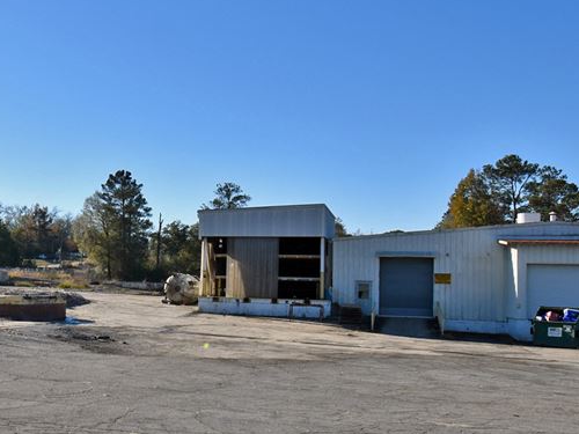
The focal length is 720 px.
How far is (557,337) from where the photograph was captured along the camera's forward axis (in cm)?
3035

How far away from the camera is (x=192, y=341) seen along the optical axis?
23487 millimetres

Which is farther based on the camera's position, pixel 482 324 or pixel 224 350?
pixel 482 324

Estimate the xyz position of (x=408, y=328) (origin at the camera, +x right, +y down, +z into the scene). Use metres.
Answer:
(5.19, 4.96, 33.64)

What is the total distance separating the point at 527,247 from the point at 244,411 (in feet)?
77.9

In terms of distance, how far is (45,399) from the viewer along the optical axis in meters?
10.7

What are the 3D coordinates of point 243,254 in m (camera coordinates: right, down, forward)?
(-2.70, 2.14, 41.68)

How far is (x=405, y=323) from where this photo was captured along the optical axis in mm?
34623

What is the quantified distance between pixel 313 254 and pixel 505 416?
3017 centimetres

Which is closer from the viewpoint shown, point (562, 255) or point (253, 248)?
point (562, 255)

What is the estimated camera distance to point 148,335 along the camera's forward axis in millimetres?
24852

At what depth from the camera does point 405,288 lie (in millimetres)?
36292

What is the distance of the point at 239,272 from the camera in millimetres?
41698

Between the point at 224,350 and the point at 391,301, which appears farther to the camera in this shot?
the point at 391,301

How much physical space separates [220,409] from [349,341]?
16357mm

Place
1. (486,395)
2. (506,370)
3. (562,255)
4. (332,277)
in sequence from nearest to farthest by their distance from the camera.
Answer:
1. (486,395)
2. (506,370)
3. (562,255)
4. (332,277)

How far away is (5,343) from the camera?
18.1 m

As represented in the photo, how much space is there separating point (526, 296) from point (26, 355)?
22.6m

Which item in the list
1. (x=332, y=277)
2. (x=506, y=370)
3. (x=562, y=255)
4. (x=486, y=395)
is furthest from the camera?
(x=332, y=277)

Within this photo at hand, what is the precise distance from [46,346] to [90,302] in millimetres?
24386

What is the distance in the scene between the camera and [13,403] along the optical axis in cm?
1025

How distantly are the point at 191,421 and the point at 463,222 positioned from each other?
6602 cm

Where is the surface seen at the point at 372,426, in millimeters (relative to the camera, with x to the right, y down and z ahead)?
(1097, 2875, 10318)
